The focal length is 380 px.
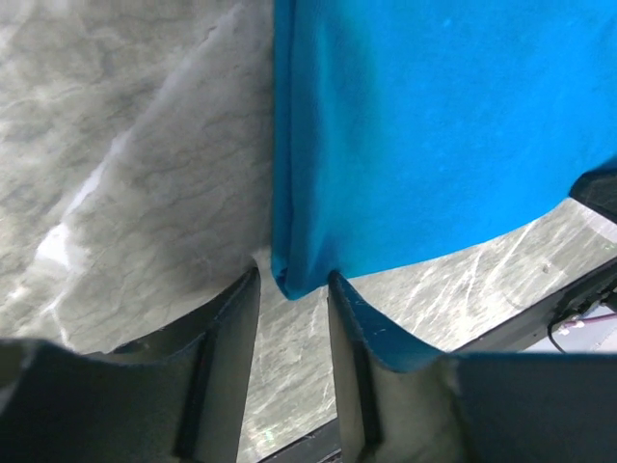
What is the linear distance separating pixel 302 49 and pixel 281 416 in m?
0.24

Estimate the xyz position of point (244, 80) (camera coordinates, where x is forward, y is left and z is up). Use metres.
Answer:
(0.099, 0.017, 0.041)

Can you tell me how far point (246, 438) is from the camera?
257 millimetres

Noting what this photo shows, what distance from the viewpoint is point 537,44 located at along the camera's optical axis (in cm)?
12.7

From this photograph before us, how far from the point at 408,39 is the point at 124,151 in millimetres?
82

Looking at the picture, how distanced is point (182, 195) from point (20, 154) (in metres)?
0.04

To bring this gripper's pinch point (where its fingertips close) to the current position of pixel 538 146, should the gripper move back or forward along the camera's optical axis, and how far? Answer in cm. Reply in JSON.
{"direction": "forward", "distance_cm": 1.9}

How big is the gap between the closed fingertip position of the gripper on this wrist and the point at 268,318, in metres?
0.04

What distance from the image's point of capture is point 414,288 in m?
0.23

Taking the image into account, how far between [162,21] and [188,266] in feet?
0.25

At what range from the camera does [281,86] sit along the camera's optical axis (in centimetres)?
10.2

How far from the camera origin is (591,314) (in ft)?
1.69

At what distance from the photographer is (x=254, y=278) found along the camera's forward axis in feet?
0.45

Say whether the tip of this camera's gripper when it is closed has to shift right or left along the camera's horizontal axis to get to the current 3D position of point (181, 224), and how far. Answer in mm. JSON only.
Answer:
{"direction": "left", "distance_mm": 34}

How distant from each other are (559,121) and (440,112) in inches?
2.99

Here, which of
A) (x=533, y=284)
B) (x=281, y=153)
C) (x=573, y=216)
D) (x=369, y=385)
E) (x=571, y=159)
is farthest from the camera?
(x=533, y=284)

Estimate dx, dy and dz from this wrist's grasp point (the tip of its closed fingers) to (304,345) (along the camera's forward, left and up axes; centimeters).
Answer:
(5.8, -0.4, -4.4)

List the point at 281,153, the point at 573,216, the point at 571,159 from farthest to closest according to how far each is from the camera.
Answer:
the point at 573,216 → the point at 571,159 → the point at 281,153

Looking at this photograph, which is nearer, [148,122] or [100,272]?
[148,122]

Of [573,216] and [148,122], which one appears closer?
[148,122]

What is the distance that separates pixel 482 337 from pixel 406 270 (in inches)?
8.20

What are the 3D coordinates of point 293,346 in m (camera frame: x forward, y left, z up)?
(0.203, 0.007, -0.061)

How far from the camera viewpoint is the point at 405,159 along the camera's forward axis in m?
0.13

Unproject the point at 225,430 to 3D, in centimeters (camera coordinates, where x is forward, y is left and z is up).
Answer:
(9.4, 2.1, -4.9)

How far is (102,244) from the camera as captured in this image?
111 mm

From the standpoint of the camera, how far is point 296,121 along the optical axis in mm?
107

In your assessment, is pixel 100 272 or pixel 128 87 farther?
pixel 100 272
